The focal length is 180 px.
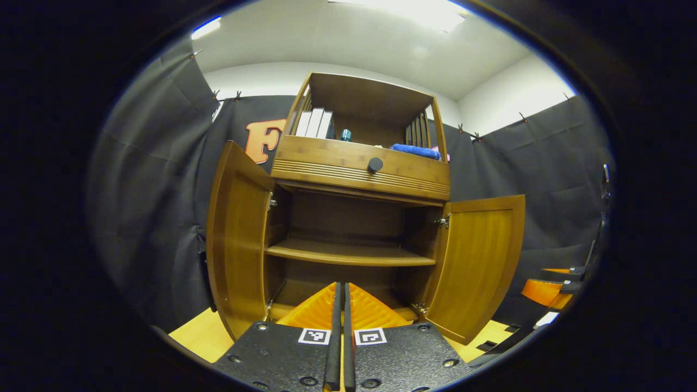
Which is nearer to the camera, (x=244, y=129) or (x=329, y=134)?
(x=329, y=134)

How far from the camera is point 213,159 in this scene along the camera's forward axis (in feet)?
2.73

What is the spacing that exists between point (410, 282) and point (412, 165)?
1.806ft

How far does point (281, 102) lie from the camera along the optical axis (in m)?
0.93

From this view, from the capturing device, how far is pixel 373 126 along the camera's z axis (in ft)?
3.06

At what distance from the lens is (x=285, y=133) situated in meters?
0.49

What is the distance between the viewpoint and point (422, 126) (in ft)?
2.39

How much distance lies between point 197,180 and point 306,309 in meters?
1.15

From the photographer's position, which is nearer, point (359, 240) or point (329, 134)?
point (329, 134)

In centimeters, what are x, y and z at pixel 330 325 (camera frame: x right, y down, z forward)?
(-0.8, 7.2, 6.6)

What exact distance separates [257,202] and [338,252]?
0.32 m

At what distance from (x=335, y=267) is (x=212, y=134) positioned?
1223mm

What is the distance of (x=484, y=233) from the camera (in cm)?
32.8

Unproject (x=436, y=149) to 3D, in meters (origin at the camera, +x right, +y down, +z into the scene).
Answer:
(0.402, -0.254, 0.681)

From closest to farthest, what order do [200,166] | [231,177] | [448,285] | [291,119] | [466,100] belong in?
[231,177] → [448,285] → [291,119] → [200,166] → [466,100]

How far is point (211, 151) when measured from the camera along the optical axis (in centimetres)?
82.3

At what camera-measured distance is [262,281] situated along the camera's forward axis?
0.41 metres

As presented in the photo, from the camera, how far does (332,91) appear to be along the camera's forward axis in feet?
2.34

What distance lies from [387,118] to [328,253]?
0.85 meters

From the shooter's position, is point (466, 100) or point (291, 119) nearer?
point (291, 119)

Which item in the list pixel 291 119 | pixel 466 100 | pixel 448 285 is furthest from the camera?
pixel 466 100

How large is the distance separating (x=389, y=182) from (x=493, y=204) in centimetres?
30.2

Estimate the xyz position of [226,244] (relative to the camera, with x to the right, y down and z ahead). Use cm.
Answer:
(-18.0, 7.7, 20.9)
